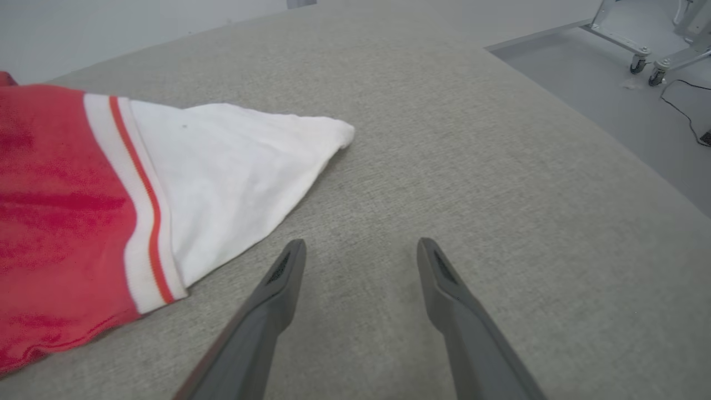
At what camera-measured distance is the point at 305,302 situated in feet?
0.361

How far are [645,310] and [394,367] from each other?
103mm

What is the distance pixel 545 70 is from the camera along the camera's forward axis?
103.0cm

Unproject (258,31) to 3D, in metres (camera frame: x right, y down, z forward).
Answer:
(-0.096, -0.169, 0.273)

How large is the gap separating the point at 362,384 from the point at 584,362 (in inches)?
3.14

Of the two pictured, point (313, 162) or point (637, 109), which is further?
point (637, 109)

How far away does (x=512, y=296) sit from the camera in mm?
110

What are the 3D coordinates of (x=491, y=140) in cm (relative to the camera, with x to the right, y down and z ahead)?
(7.9, -3.4, 15.8)

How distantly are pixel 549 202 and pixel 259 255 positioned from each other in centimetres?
14.0

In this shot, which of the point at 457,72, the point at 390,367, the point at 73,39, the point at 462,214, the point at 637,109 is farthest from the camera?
the point at 637,109

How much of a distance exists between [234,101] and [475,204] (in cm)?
16.7

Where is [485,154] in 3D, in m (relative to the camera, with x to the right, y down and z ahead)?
(0.073, -0.025, 0.152)

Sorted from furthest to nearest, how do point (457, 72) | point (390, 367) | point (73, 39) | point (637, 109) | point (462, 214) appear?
point (637, 109)
point (73, 39)
point (457, 72)
point (462, 214)
point (390, 367)

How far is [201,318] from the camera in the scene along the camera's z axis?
0.355 feet

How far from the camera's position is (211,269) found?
120 millimetres

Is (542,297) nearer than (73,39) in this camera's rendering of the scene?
Yes

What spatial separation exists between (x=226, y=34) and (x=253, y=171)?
219mm

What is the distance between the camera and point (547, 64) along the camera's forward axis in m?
1.052

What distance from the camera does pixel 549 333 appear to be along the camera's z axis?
0.102 metres

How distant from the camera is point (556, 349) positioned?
0.099m

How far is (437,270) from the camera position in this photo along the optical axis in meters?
0.087
